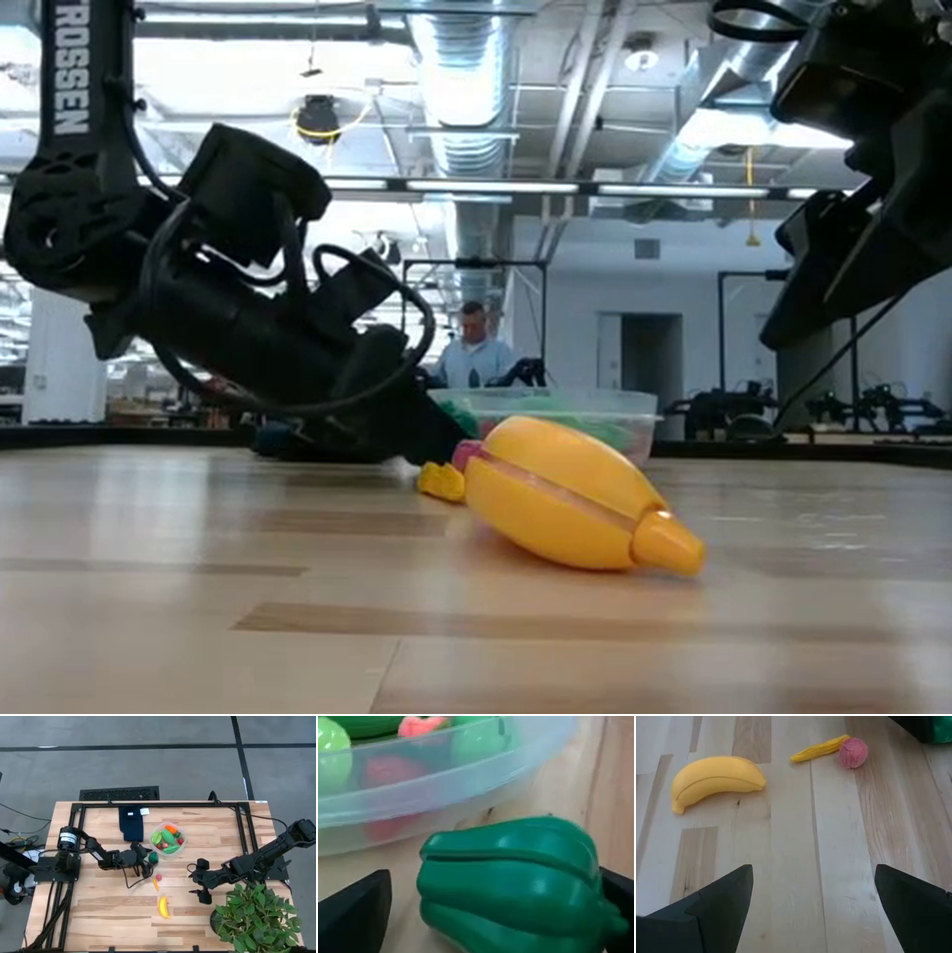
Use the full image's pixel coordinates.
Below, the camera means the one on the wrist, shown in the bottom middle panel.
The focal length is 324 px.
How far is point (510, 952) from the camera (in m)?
0.079
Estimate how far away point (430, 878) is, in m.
0.095
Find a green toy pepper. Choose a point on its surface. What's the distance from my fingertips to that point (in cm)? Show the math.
Where the fingertips would meet: pixel (486, 882), depth: about 11.0 cm
Green toy pepper: pixel (508, 903), depth: about 7.9 cm
Ahead = object depth - fingertip depth = 7.9 - 11.0 = -3.1 cm
Right of the fingertips: about 0.3 cm
Down from the fingertips: about 0.0 cm
Distance = sqrt(ahead^2 + right^2 + down^2) = sqrt((-3.1)^2 + 0.3^2 + 0.0^2) = 3.1 cm
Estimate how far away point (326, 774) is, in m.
0.101
